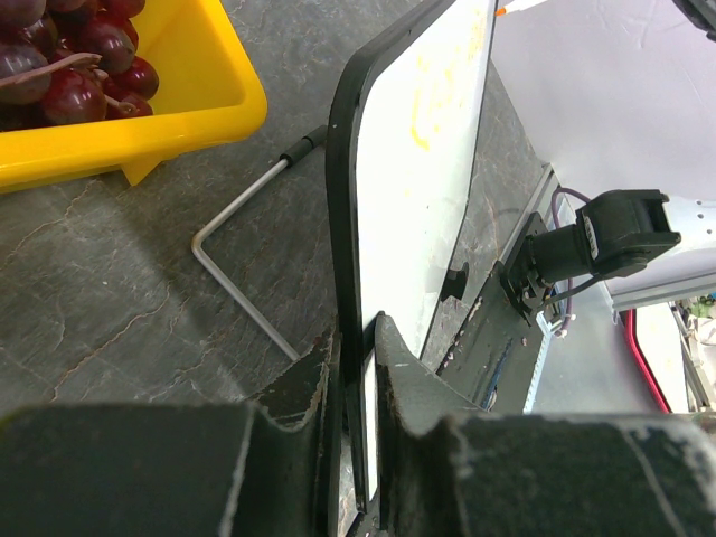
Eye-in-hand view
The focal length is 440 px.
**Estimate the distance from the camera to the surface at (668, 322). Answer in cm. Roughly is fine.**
102

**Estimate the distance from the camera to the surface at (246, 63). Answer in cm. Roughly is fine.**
19

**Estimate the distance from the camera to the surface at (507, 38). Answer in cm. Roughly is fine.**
70

